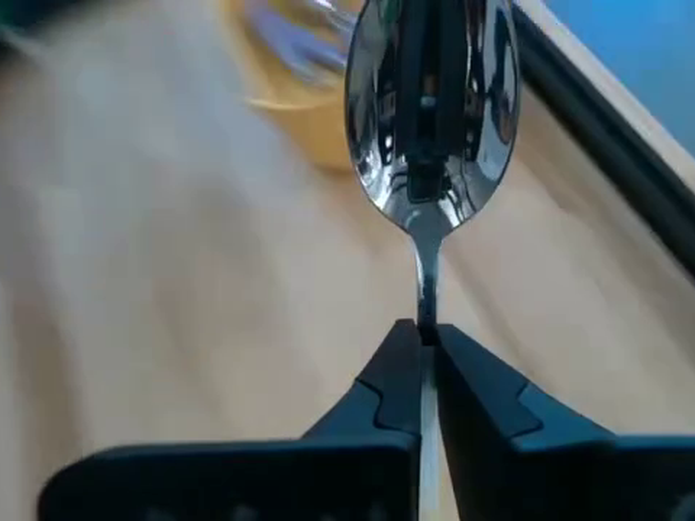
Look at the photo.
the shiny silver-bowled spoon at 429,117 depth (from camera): 96 mm
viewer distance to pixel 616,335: 209 mm
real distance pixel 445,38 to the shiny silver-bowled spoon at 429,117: 16 mm
